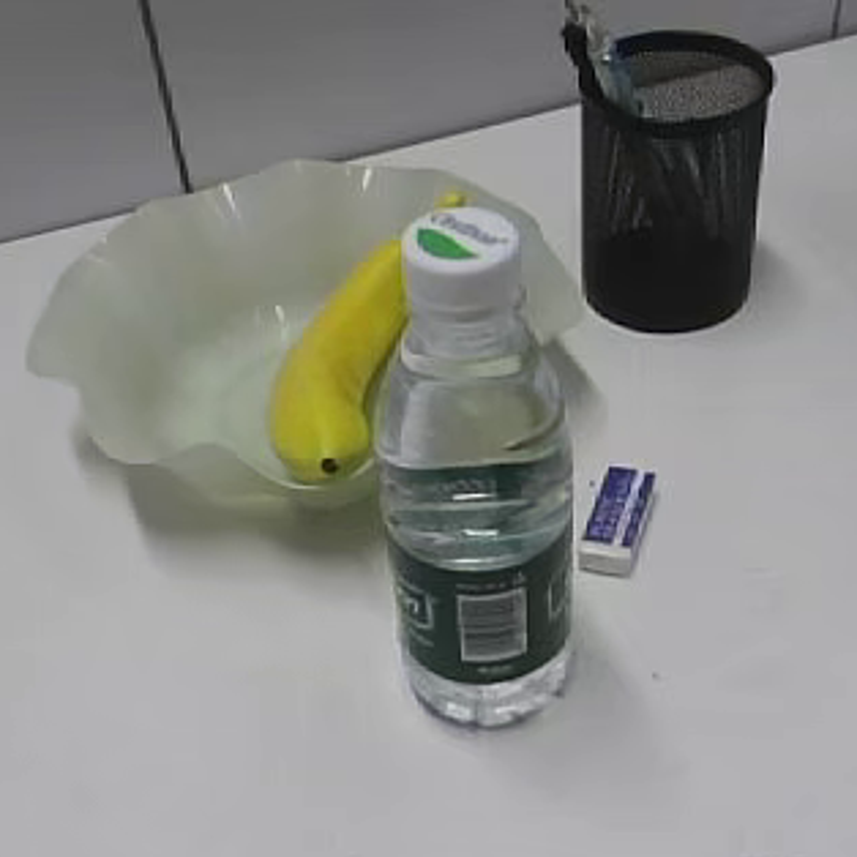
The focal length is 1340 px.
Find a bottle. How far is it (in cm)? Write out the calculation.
Location: (470, 410)
Edges: (381, 474), (569, 459)
Span in the image = √((569 − 381)² + (474 − 459)²) = 189 px
Physical span ≈ 5.3 cm
Distance = focal length × physical span / span in the image = 1340 × 5.3 / 189 = 37.6 cm
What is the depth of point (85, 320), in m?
0.550
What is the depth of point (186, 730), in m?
0.451
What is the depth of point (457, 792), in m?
0.429
